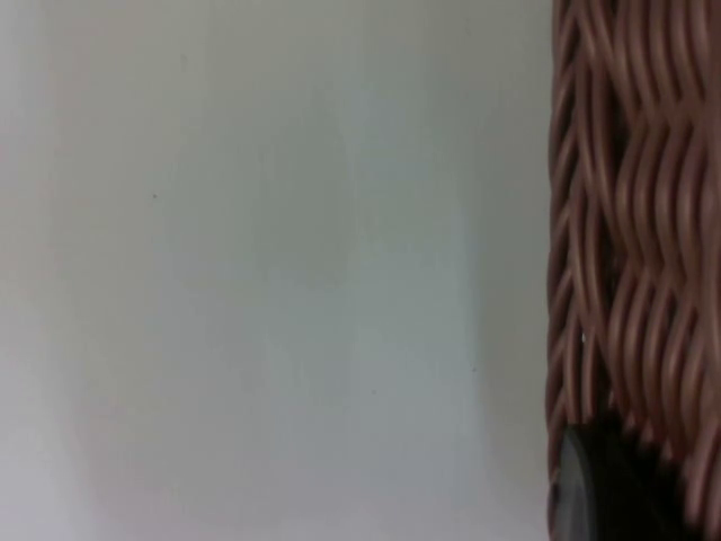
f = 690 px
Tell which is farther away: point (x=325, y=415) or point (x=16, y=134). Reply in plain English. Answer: point (x=325, y=415)
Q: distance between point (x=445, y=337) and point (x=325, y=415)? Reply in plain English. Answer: Straight line: 0.054 metres.
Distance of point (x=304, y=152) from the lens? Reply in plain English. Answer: Point (x=304, y=152) sits about 0.231 metres away.
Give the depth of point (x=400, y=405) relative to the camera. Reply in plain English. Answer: Around 0.254 metres.
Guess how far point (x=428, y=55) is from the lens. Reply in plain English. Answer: I'd say 0.244 metres.
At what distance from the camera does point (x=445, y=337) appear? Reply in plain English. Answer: Close to 0.259 metres.
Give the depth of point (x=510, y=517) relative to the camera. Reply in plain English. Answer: Looks like 0.280 metres.
